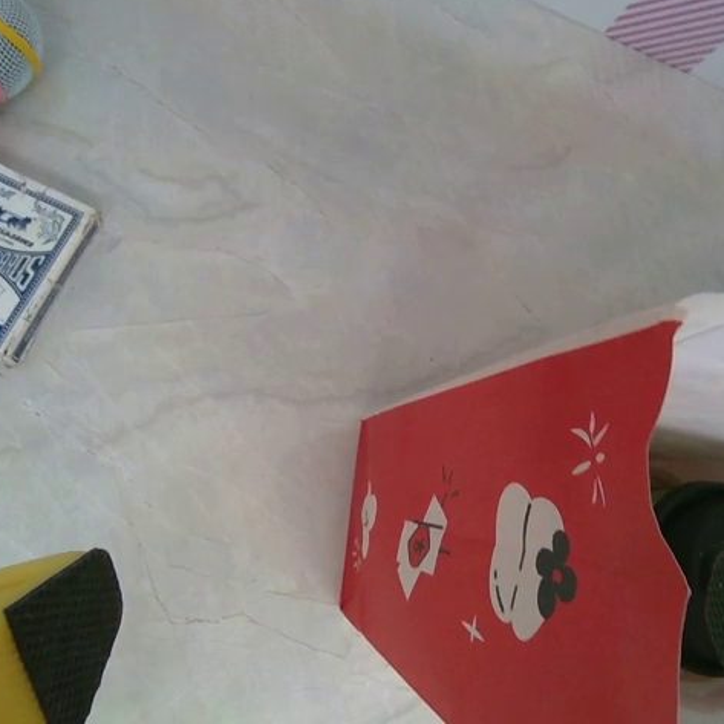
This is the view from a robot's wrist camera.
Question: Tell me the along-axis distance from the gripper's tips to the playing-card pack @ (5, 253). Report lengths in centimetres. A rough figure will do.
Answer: 22 centimetres in the pointing direction.

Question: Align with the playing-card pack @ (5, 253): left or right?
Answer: Left for the playing-card pack @ (5, 253).

